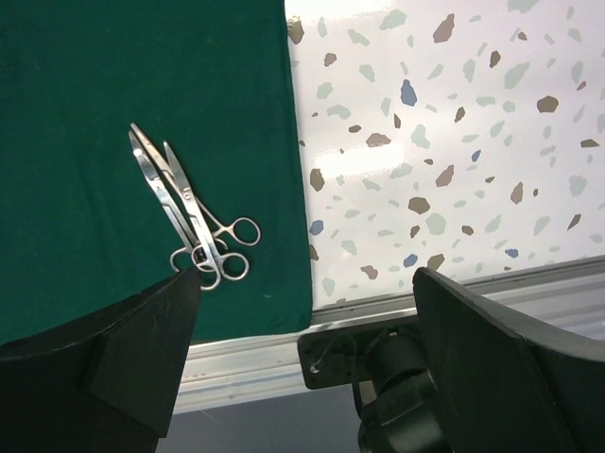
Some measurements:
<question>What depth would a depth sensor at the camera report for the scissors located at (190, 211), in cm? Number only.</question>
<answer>32.0</answer>
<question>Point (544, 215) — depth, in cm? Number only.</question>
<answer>35.7</answer>
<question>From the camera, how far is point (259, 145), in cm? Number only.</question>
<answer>30.9</answer>
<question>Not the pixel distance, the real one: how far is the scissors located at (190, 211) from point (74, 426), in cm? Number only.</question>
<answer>26.2</answer>
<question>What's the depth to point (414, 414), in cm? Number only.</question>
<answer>27.3</answer>
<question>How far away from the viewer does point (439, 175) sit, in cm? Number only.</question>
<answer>33.3</answer>
